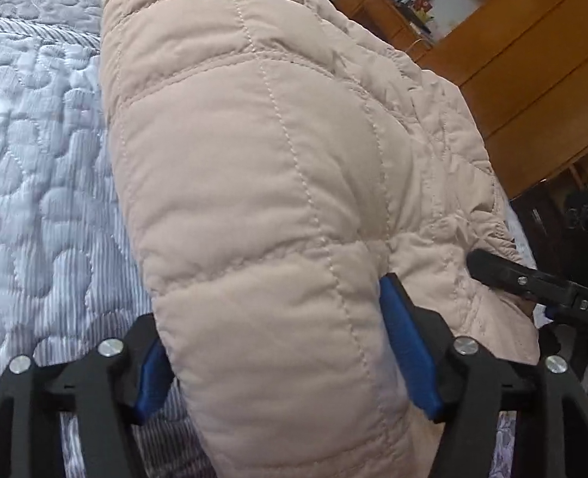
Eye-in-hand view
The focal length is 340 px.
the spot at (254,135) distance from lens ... 80 millimeters
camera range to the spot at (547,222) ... 989 millimeters
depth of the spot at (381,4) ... 2075 millimeters
